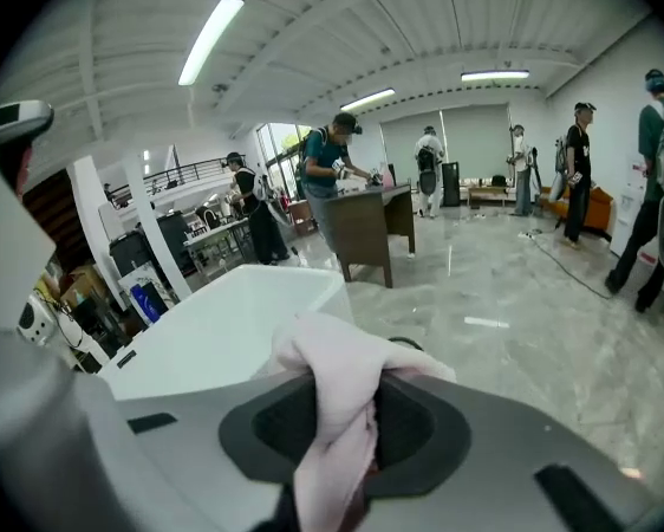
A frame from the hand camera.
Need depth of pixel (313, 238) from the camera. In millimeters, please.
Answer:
3742 millimeters
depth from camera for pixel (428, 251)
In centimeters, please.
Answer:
185.5 centimeters
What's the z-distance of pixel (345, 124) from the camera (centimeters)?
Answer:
145.5 centimeters
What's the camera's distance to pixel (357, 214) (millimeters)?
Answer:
1244 millimeters
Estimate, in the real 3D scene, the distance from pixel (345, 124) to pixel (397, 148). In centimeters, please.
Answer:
392.7 centimeters
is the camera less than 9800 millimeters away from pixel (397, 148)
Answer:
Yes
